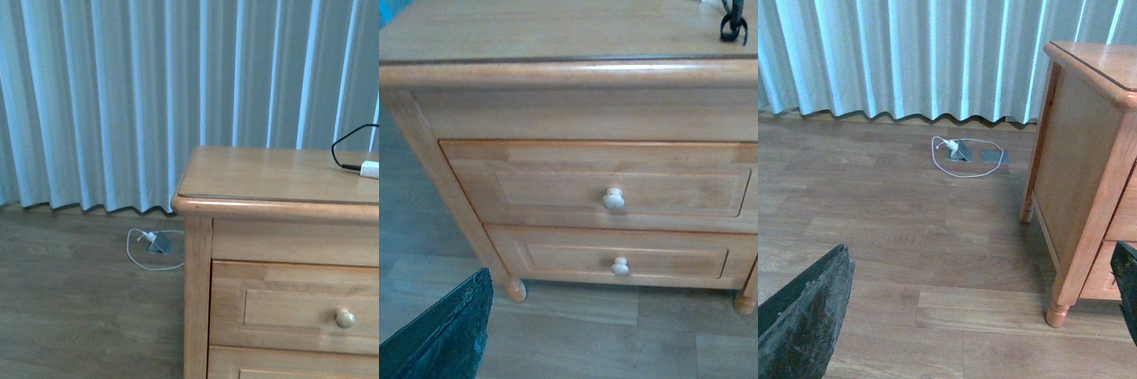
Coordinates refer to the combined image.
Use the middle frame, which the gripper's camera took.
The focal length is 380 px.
Taken left-right from the claw, the drawer at (553, 184) is located 3 in left.
The remaining forward travel before the fingers are even with the drawer at (553, 184) is 13 in.
